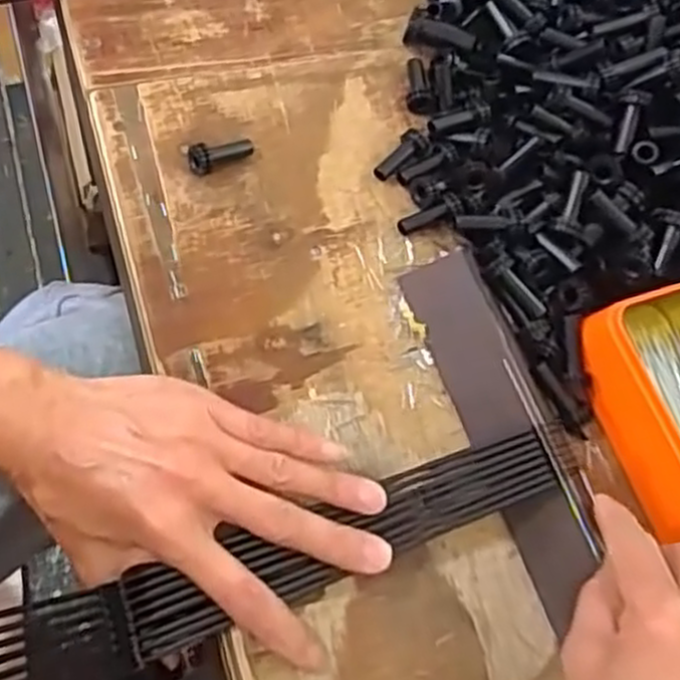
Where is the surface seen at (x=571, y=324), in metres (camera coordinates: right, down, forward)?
(0.124, -0.014, 0.465)

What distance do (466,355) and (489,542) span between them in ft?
0.298

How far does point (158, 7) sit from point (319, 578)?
0.334 m

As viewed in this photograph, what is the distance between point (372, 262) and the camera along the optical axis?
0.455 metres

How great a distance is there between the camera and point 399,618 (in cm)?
41.5

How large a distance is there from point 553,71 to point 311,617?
332mm

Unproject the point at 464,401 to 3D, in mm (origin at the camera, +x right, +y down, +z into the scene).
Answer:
(62, 27, 446)

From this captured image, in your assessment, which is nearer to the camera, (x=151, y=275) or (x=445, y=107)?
(x=151, y=275)

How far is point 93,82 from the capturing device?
16.72 inches

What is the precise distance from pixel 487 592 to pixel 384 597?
0.052 metres

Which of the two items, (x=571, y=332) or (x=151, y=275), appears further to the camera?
(x=571, y=332)

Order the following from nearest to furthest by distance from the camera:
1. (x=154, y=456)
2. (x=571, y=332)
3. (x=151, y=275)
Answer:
1. (x=154, y=456)
2. (x=151, y=275)
3. (x=571, y=332)

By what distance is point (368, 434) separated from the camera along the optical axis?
431 mm

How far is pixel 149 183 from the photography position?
422 mm

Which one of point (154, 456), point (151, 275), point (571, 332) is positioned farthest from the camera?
point (571, 332)

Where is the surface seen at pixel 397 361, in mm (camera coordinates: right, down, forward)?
(28, 7, 444)

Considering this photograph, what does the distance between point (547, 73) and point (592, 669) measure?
1.018 feet

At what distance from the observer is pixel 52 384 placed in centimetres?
38.0

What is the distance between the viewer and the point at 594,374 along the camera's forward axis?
0.459m

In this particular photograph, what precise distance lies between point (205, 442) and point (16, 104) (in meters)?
0.976

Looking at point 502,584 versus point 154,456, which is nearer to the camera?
point 154,456

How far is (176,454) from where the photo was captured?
0.368 meters

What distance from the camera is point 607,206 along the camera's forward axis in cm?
45.9
